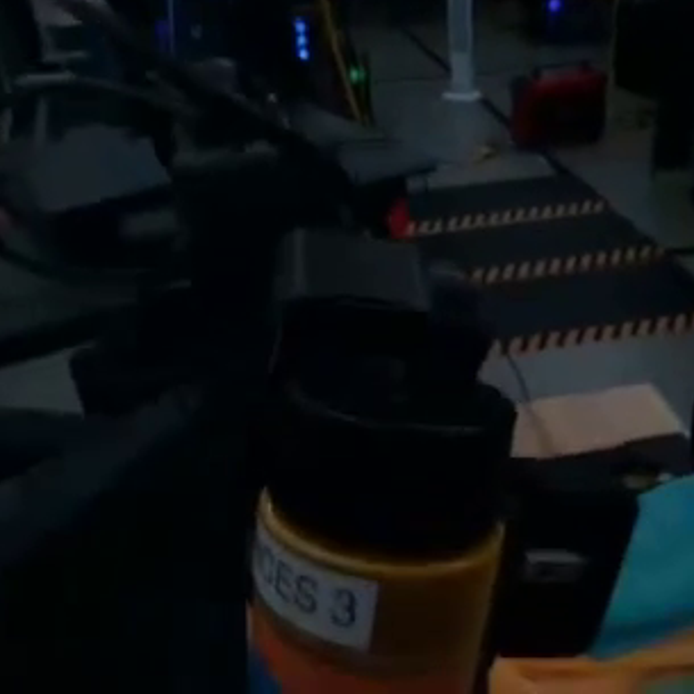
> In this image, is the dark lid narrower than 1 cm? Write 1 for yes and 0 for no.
0
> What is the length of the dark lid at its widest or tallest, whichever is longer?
About 4.0 cm
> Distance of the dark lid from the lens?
About 12.1 cm
